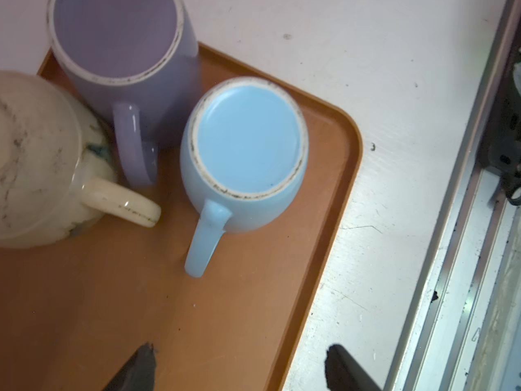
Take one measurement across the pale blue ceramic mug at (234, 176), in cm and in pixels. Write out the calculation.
Actual size ≈ 6.0 cm
Endpoints: (182, 179), (304, 173)
Size in pixels = √((304 − 182)² + (179 − 173)²) = 122 px
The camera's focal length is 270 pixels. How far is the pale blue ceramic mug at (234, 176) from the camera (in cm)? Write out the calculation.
Depth = focal length × actual size / size in pixels = 270 × 6.0 / 122 = 13.3 cm
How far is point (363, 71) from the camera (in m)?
0.251
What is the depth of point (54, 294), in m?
0.214
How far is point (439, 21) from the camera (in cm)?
26.0
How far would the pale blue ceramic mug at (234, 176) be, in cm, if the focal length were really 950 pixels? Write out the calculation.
Depth = focal length × actual size / size in pixels = 950 × 6.0 / 122 = 46.7 cm
